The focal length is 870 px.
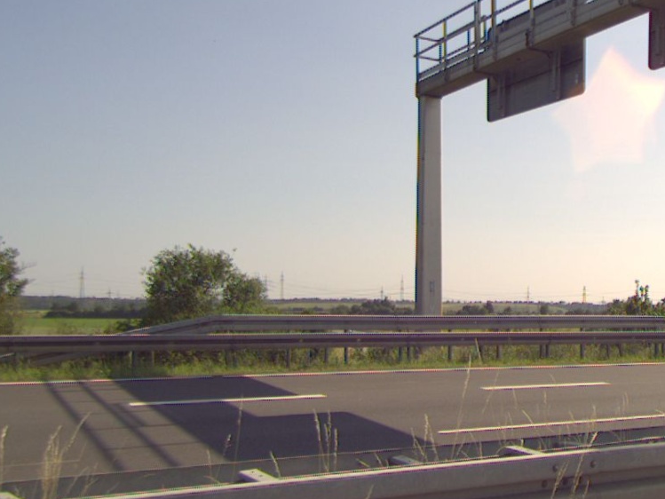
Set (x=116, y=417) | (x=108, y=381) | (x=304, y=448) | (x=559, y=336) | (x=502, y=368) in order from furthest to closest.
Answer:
1. (x=559, y=336)
2. (x=502, y=368)
3. (x=108, y=381)
4. (x=116, y=417)
5. (x=304, y=448)

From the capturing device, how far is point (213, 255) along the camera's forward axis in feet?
74.4

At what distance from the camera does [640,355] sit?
21.9 m

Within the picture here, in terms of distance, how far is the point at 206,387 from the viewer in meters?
14.7

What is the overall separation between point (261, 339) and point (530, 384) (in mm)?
5912

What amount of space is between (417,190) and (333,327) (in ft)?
14.6

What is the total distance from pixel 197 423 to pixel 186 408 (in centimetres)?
122

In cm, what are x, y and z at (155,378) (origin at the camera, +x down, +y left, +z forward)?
(216, 299, 1577)

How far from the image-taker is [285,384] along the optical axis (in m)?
15.0

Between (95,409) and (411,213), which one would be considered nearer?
(95,409)

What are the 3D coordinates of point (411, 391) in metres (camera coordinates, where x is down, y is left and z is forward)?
(2.22, -1.30, 14.17)

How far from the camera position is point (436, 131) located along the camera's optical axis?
2180cm

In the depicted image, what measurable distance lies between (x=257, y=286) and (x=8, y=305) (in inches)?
234

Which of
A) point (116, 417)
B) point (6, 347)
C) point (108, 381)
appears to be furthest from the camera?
point (6, 347)

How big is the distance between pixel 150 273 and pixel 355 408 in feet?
34.2

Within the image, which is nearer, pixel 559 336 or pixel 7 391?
pixel 7 391

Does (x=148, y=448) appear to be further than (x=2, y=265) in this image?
No

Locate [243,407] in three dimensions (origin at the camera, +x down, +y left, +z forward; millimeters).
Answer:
(2117, 1202, 12493)

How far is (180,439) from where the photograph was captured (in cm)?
1003

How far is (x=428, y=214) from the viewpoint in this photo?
21.5m

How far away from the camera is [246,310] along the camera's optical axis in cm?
1864

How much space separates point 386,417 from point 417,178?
10.8 m

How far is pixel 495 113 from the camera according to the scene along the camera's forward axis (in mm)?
19902
